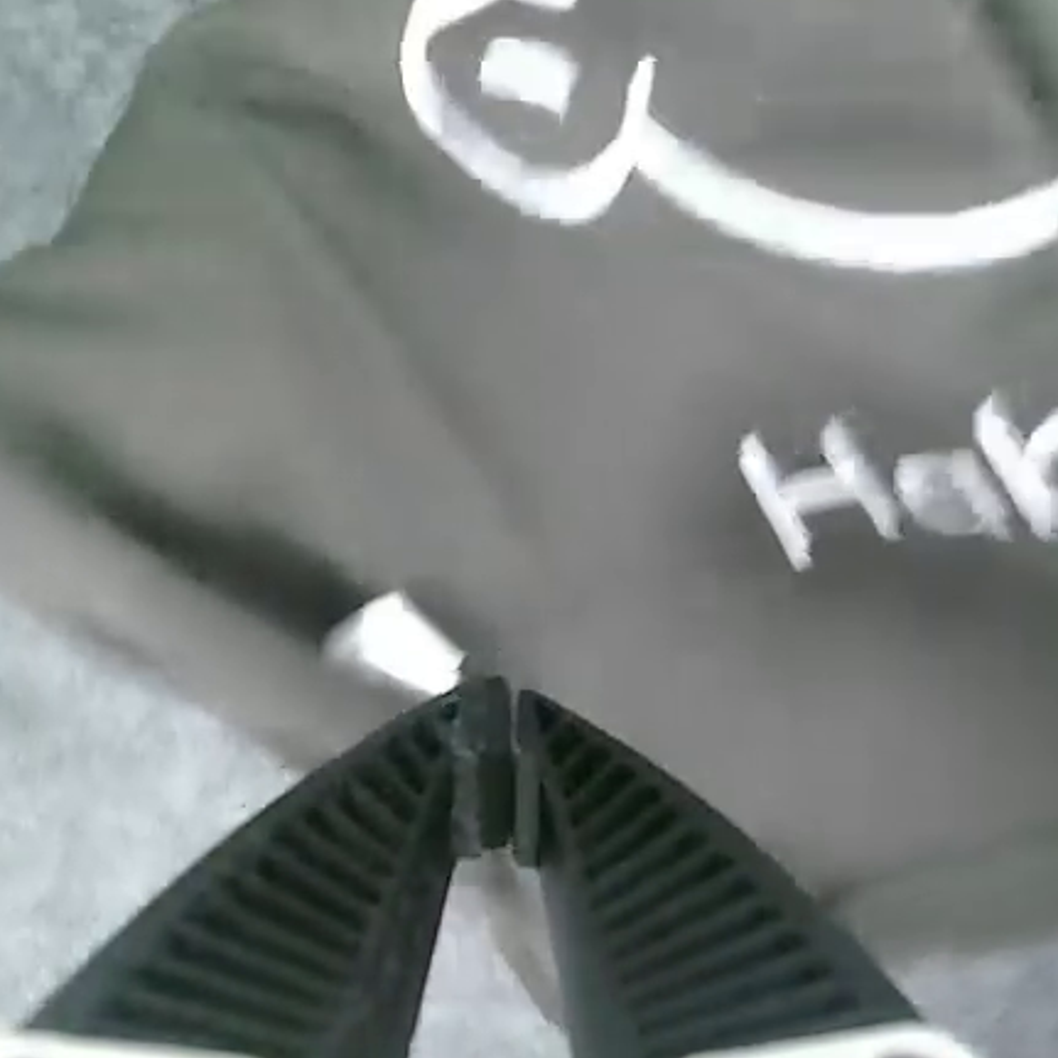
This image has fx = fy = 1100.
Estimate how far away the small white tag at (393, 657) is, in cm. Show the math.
Real size ≈ 1.2 cm
Edges: (374, 678), (428, 621)
Size in pixels = √((428 - 374)² + (678 - 621)²) = 79 px
Distance = focal length · real size / size in pixels = 1100 · 1.2 / 79 = 16.7 cm
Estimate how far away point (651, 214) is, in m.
0.159
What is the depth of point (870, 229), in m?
0.159
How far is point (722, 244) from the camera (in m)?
0.160
